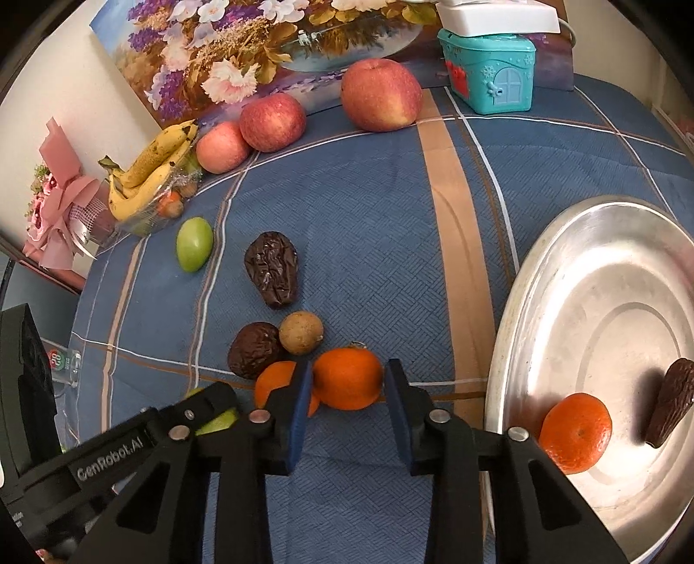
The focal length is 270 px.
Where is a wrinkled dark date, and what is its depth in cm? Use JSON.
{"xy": [271, 259], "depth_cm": 17.0}
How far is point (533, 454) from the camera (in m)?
0.053
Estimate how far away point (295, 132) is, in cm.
24.7
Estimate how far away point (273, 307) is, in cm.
17.1
